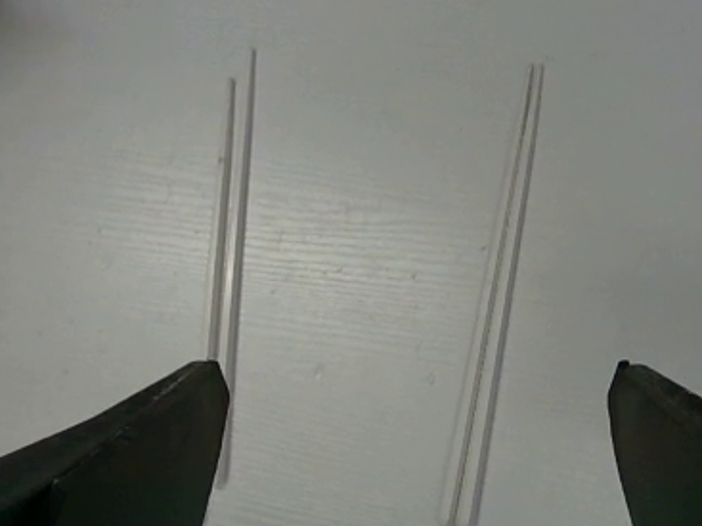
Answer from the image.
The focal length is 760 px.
the spot at [603, 289] distance to camera: 34.1cm
the spot at [132, 65] range from camera: 43.4cm
closest between the spot at [517, 444] and the spot at [60, 134]: The spot at [517, 444]
depth to the spot at [64, 354]: 38.5cm
camera range to the spot at [140, 58]: 43.5cm
the spot at [412, 385] depth value: 34.4cm
